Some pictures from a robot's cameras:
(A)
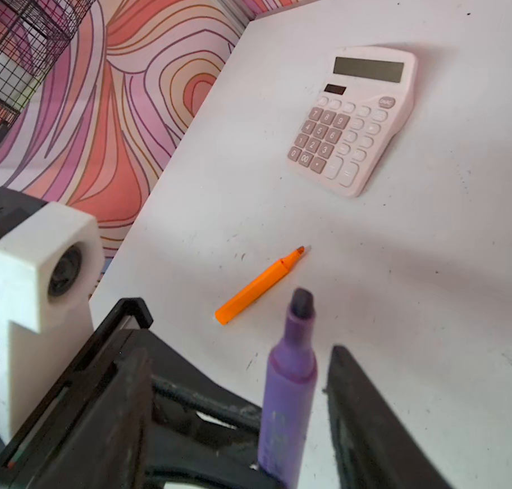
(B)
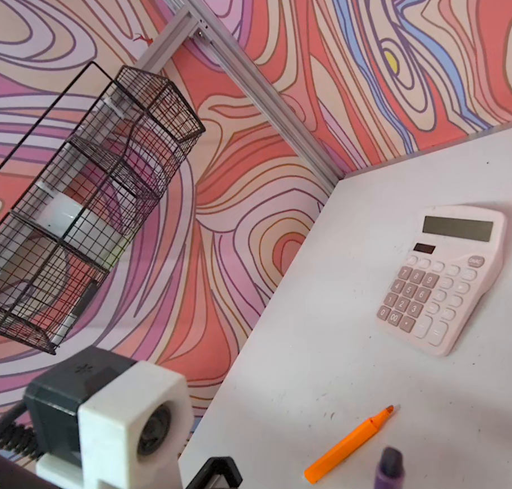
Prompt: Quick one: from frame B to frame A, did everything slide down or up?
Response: up

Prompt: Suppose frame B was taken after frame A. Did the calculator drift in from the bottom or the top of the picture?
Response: the top

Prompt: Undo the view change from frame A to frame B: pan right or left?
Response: right

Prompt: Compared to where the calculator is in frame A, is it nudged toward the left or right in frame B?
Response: right

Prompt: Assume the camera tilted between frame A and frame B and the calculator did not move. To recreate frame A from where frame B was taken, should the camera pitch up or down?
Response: down

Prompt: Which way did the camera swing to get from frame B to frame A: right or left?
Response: right

